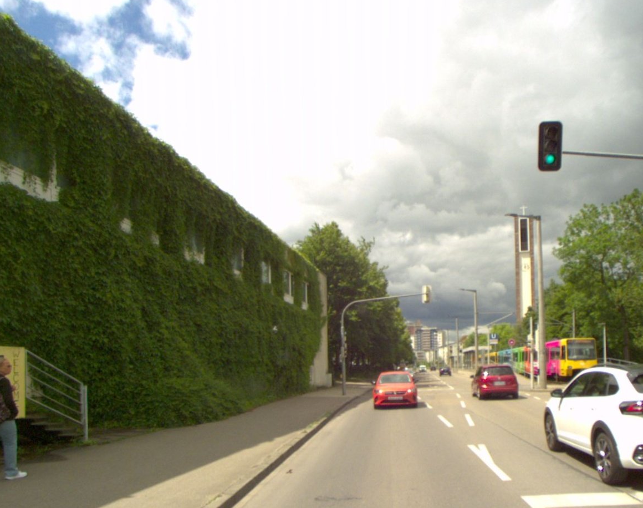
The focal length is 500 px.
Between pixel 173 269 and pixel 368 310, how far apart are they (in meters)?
23.9

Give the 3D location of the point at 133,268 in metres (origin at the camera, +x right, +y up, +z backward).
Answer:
(-4.87, -0.50, -14.50)

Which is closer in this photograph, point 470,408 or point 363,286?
point 470,408

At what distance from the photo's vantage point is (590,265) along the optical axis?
147 ft

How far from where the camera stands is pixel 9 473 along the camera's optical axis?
7.05m

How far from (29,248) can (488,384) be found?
15928mm

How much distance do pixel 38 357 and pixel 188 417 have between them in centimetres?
372

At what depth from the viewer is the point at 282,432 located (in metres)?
12.6

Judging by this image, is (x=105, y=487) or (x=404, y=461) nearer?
(x=105, y=487)

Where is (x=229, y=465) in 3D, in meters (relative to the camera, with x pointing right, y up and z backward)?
(-1.58, -3.65, -8.54)

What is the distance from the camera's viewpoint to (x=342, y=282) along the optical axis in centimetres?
4553

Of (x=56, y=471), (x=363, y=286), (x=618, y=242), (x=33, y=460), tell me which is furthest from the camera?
(x=618, y=242)

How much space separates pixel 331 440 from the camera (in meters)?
11.8

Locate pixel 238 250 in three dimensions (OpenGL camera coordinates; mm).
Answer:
(-3272, 18, -22285)

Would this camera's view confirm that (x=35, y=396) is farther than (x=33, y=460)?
Yes

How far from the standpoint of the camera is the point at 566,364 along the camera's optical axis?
37527 mm

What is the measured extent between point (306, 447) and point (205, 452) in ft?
7.80

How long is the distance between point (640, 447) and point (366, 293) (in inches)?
1593

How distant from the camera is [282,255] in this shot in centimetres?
2796

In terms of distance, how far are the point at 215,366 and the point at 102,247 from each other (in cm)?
650

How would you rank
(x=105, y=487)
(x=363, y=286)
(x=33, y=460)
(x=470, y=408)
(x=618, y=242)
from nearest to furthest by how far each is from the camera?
(x=105, y=487) < (x=33, y=460) < (x=470, y=408) < (x=363, y=286) < (x=618, y=242)

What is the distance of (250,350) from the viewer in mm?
21395

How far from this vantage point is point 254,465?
27.8ft
